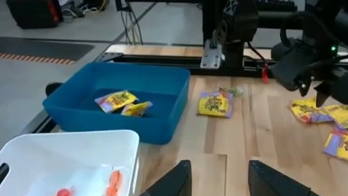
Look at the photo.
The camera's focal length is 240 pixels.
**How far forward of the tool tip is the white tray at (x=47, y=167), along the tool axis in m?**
0.252 m

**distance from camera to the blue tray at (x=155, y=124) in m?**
0.421 m

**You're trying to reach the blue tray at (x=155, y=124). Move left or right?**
left

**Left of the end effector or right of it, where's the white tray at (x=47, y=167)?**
left

